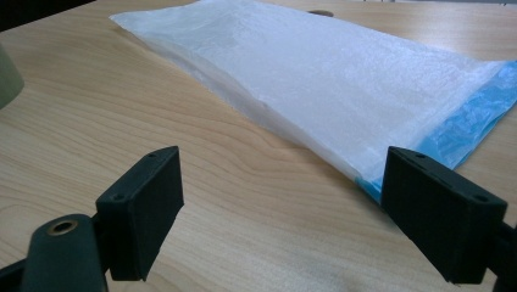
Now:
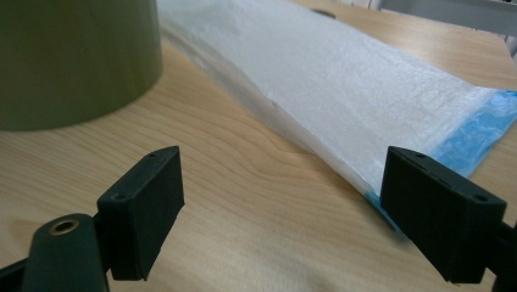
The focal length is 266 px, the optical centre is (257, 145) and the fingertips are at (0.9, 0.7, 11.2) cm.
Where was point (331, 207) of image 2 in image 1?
[322, 196]
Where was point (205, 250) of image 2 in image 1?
[198, 244]
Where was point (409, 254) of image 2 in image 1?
[401, 237]
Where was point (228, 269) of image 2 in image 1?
[220, 261]
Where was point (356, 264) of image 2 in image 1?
[346, 249]
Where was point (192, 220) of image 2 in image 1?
[187, 218]
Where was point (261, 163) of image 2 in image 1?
[254, 161]
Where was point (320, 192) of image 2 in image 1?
[311, 183]
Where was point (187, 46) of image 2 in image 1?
[186, 63]
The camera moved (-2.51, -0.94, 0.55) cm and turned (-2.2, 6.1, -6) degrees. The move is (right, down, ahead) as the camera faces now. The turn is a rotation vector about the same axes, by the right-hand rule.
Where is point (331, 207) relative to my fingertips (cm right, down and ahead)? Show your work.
Same point in image 1: (322, 196)
Lens distortion: small
Corrected for the turn = (322, 196) rotated by (2.2, -6.1, 6) degrees = (287, 190)
Parallax in x = 287 - 331 = -44 px
Pixels from centre = 287 - 257 = 30 px
Depth = (focal length · move right - pixels from centre · move ahead) / parallax = (266 · (-2.51) - 30 · 0.55) / (-44) = (-667.66 - 16.5) / (-44) = -684.16 / (-44) = 15.5 cm
Right of the camera = (x - centre x) · depth / focal length = (331 - 257) · 15.5 / 266 = 4.3 cm
Down from the camera = (y - centre y) · depth / focal length = (207 - 145) · 15.5 / 266 = 3.6 cm
From the fingertips = (right, down, depth) - fingertips = (4.3, 3.6, 15.5) - (0.9, 0.7, 11.2) = (3.4, 2.9, 4.3) cm
Is that point where the fingertips would close? no
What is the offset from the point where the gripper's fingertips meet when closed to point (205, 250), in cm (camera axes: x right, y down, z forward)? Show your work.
Same point in image 1: (198, 244)
Lens distortion: small
Corrected for the turn = (198, 244) rotated by (2.2, -6.1, 6) degrees = (159, 227)
Parallax in x = 159 - 205 = -46 px
Pixels from centre = 159 - 257 = -98 px
Depth = (focal length · move right - pixels from centre · move ahead) / parallax = (266 · (-2.51) - (-98) · 0.55) / (-46) = (-667.66 - (-53.9)) / (-46) = -613.76 / (-46) = 13.3 cm
Right of the camera = (x - centre x) · depth / focal length = (205 - 257) · 13.3 / 266 = -2.6 cm
Down from the camera = (y - centre y) · depth / focal length = (250 - 145) · 13.3 / 266 = 5.2 cm
From the fingertips = (right, down, depth) - fingertips = (-2.6, 5.2, 13.3) - (0.9, 0.7, 11.2) = (-3.5, 4.5, 2.1) cm
Is that point where the fingertips would close? no
